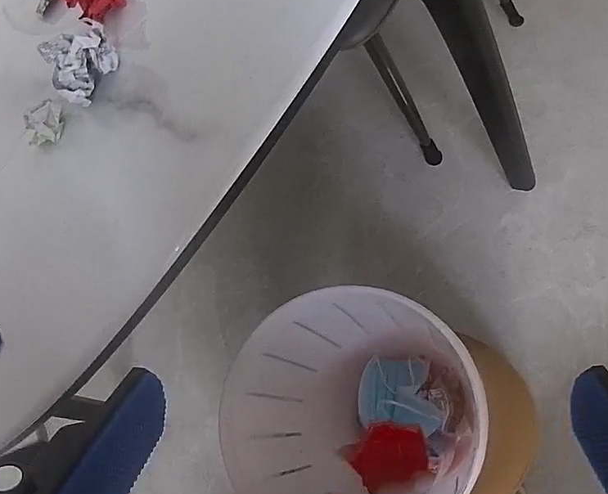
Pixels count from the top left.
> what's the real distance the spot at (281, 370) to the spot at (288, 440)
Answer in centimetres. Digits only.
8.6
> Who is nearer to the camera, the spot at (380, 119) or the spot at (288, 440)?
spot at (288, 440)
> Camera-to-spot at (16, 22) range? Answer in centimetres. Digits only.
53.1
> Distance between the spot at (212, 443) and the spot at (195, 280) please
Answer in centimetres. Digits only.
39.9
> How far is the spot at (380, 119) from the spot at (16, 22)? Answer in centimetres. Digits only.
81.7
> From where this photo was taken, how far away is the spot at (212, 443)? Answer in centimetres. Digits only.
108.8
